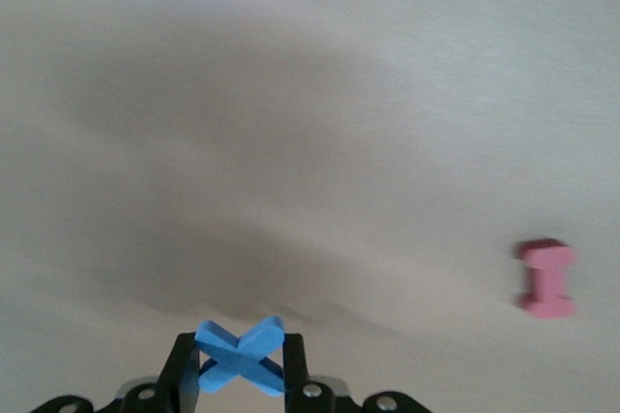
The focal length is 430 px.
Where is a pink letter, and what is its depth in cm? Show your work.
Position in the image: (548, 278)
Opposite edges: (547, 318), (548, 239)
Span in pixels = sqrt((548 - 547)**2 + (318 - 239)**2) = 79 px
Real span ~ 3.3 cm
Depth = focal length * real span / span in pixels = 430 * 3.3 / 79 = 18.0 cm
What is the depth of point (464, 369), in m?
0.191
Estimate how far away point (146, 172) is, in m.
0.180
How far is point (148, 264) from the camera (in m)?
0.193
